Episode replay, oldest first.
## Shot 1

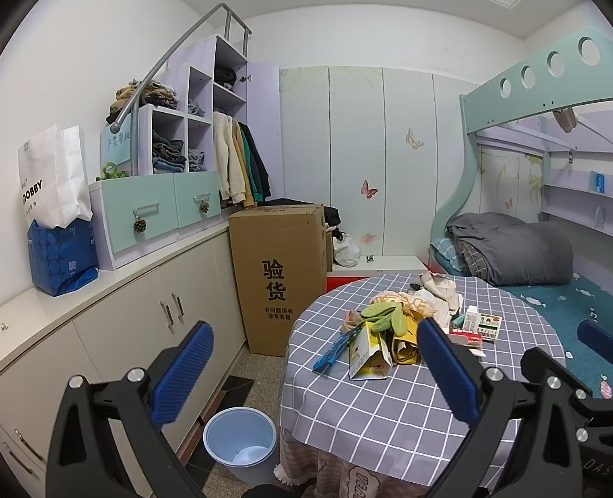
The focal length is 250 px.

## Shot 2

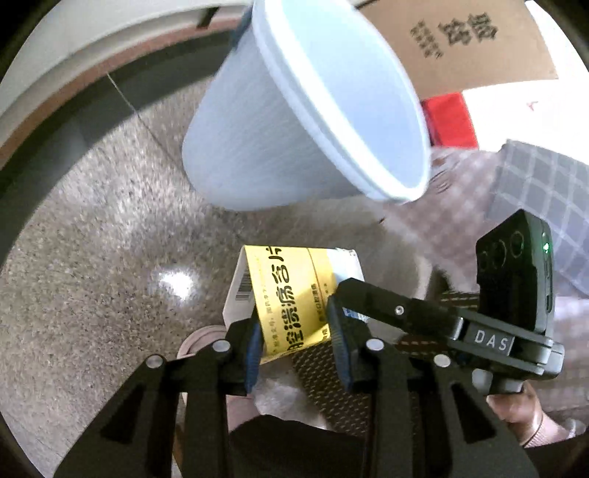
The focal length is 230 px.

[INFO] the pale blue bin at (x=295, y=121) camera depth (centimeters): 13.1
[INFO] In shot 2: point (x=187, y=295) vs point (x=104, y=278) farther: point (x=187, y=295)
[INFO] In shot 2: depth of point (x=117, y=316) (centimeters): 25.2
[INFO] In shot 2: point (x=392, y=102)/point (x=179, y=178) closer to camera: point (x=392, y=102)
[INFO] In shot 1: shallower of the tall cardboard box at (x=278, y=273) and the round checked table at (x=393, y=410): round checked table
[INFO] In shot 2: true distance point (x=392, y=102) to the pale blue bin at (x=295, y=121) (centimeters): 22.5
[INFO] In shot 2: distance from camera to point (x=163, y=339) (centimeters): 29.7
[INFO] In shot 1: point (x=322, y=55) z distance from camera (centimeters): 147.9
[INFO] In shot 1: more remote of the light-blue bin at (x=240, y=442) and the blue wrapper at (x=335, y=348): light-blue bin
